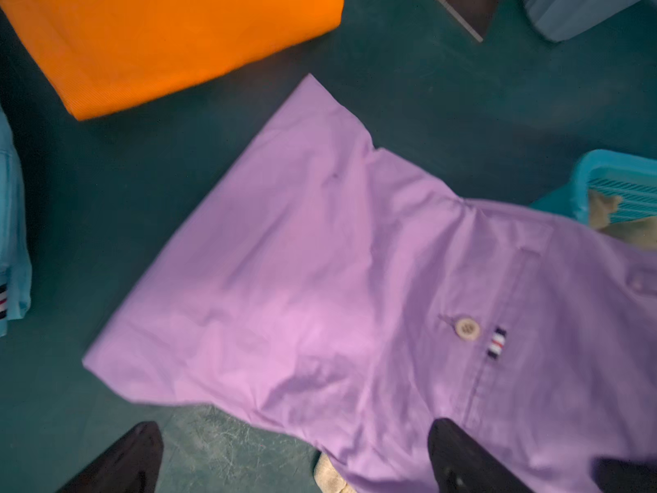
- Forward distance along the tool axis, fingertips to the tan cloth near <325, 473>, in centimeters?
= 6.9
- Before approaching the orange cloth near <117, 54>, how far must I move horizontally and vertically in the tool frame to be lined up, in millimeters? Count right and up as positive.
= [-124, 117]
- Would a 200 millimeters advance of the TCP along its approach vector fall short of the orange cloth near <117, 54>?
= no
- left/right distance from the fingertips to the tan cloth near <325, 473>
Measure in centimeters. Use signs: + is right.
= 2.3
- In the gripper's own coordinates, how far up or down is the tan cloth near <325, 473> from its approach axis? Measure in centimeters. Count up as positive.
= -17.8
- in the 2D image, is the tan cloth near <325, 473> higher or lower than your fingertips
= lower
